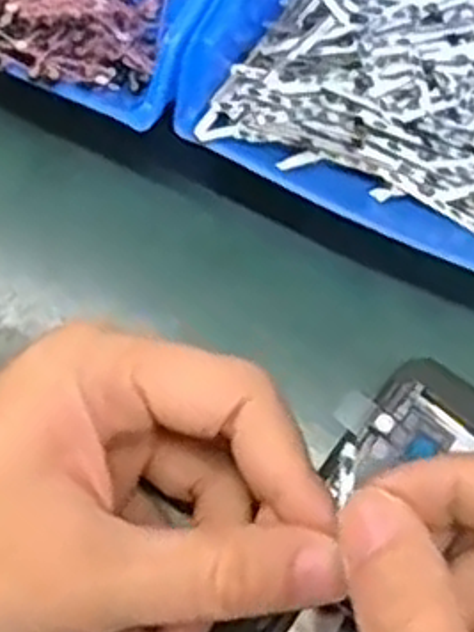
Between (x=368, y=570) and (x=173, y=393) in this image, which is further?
(x=173, y=393)

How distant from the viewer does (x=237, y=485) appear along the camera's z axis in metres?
0.292

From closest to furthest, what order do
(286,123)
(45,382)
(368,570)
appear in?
(368,570) < (45,382) < (286,123)

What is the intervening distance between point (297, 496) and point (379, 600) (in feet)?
0.124

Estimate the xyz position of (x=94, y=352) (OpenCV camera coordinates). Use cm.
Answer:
(-3.3, 0.8, 25.5)

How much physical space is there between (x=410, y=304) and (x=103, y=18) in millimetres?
137

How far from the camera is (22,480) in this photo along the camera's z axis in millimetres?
248

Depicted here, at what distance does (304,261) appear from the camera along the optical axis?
0.354m

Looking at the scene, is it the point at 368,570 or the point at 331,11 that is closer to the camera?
the point at 368,570

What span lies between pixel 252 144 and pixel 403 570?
0.478ft

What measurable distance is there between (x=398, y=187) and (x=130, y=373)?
0.121 metres

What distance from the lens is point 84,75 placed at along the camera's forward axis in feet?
1.065

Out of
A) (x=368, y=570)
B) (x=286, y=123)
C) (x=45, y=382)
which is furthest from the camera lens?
(x=286, y=123)

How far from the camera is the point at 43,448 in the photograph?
0.250 meters

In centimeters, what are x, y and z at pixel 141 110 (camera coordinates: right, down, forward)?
(-2.8, -6.0, 30.8)

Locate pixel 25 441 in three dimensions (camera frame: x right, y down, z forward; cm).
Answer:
(-4.8, 2.8, 25.0)

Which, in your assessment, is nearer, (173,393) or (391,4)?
(173,393)

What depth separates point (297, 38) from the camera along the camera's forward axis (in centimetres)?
34.0

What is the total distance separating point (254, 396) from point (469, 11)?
0.175 meters

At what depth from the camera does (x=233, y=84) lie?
12.75 inches

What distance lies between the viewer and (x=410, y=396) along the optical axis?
0.308m

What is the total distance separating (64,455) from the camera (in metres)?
0.251

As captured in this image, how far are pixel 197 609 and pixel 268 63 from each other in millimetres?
174
